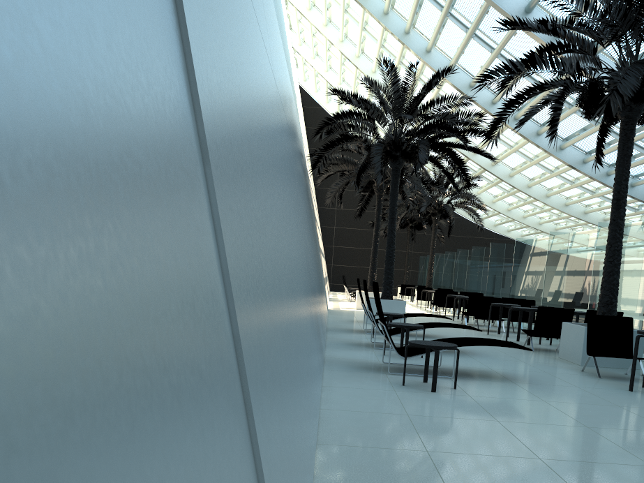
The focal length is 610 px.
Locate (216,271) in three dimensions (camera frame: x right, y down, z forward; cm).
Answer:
(-29, 8, 168)

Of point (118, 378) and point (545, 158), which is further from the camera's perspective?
point (545, 158)

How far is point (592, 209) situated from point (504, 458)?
25.5 meters

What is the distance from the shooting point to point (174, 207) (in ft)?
4.36

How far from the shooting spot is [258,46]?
4.90 m

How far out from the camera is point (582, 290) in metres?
14.2

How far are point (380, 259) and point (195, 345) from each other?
39.7m

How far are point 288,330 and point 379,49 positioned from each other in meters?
23.8

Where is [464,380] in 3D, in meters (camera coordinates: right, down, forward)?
(1.80, 1.74, 7.50)

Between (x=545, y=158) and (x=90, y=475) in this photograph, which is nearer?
(x=90, y=475)

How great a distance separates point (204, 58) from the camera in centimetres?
202

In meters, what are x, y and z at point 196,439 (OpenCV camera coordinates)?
(-0.25, 0.38, 1.15)

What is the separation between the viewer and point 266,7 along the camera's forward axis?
298 inches

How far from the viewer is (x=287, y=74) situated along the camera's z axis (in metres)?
13.5

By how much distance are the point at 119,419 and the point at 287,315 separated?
2696 millimetres

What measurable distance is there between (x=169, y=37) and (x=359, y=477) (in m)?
2.78

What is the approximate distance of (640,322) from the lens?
11.4 metres

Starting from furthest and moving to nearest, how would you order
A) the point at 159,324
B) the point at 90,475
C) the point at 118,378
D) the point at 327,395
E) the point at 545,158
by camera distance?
the point at 545,158 > the point at 327,395 > the point at 159,324 > the point at 118,378 > the point at 90,475

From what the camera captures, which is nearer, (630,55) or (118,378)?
(118,378)

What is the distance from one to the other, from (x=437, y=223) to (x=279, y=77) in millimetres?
21905

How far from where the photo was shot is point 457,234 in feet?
134

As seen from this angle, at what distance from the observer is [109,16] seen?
1132mm

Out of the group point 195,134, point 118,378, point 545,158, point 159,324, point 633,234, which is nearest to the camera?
point 118,378
